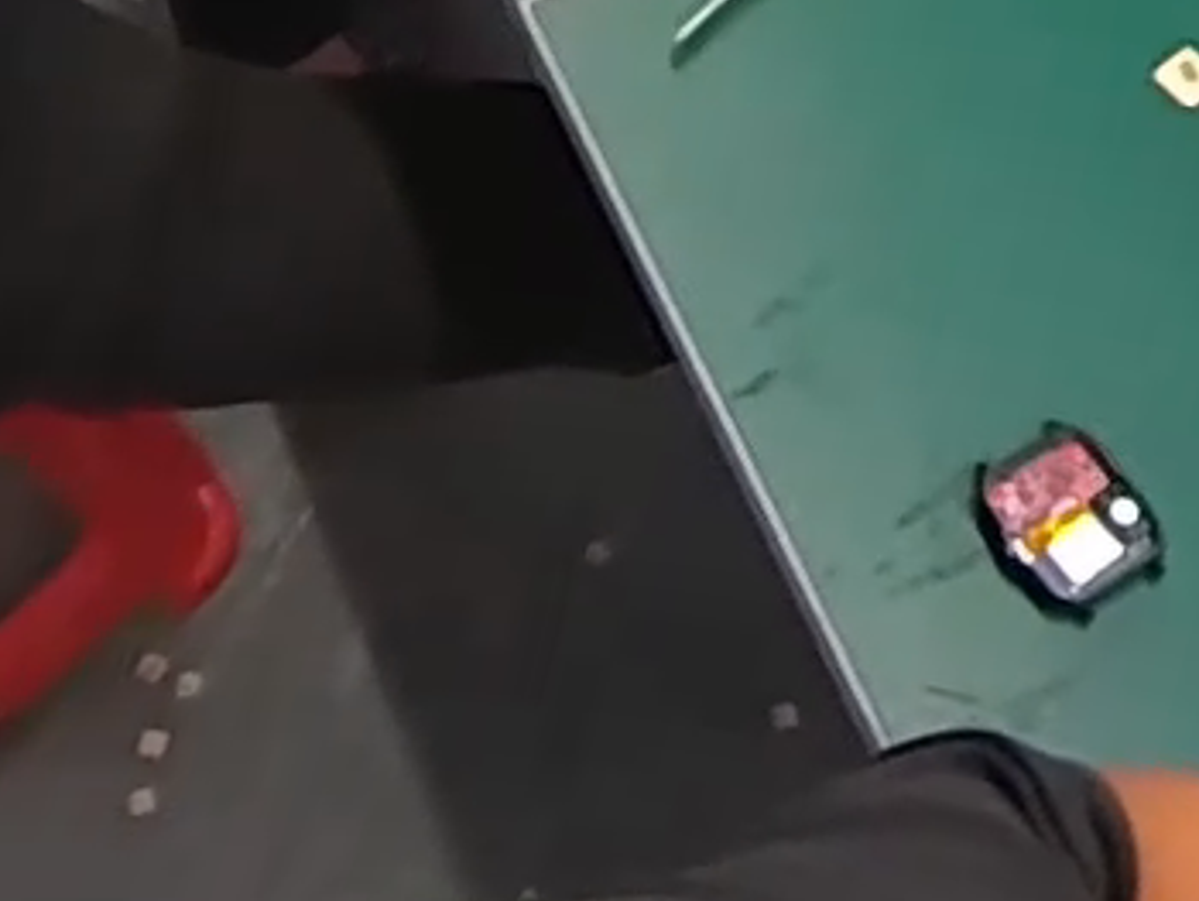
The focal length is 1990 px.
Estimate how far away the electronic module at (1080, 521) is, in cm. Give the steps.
Edge pixels: (1018, 446), (1112, 598)
True size ≈ 4.7 cm
Apparent size = sqrt((1112 - 1018)^2 + (598 - 446)^2) = 179 px
Distance from the camera = focal length * true size / apparent size = 1990 * 4.7 / 179 = 52.3 cm
